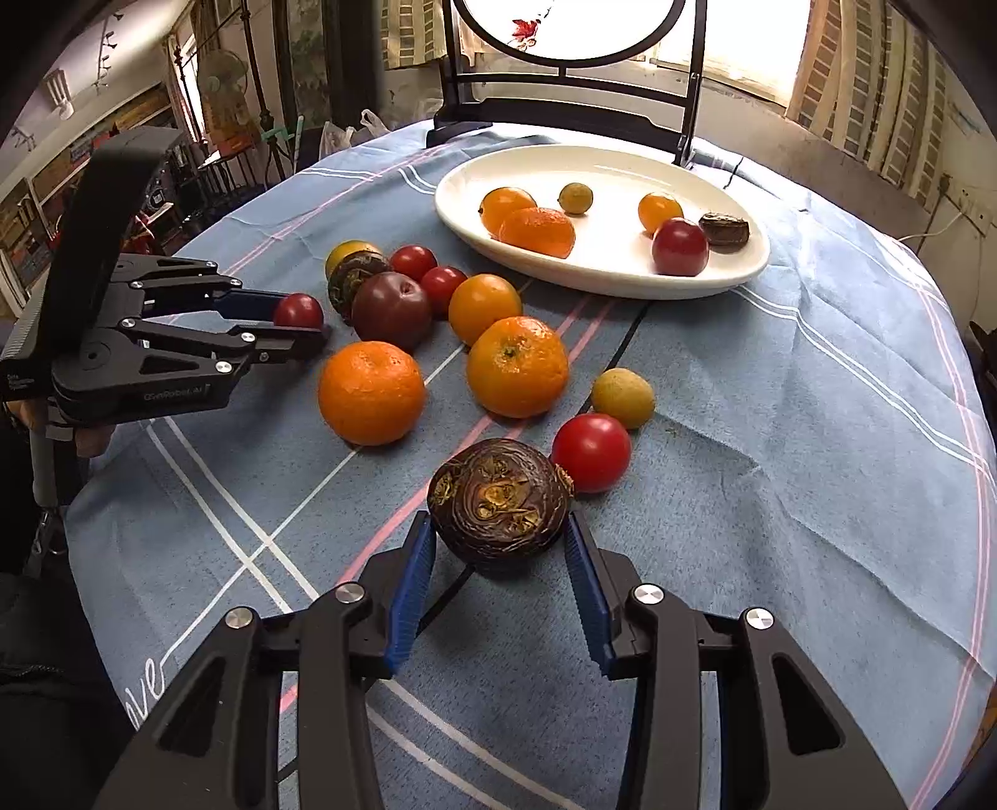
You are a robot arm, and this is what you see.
<question>Viewing this photo the right way up, on which side of the mandarin near (372, 392) does the red tomato near (590, 448) appear: right or left? Return JSON.</question>
<answer>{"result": "right"}</answer>
<question>With zero at the image's left edge, would a horizontal ruler reading at the mandarin near (372, 392) exceed one at the red tomato near (590, 448)? Return JSON.</question>
<answer>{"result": "no"}</answer>
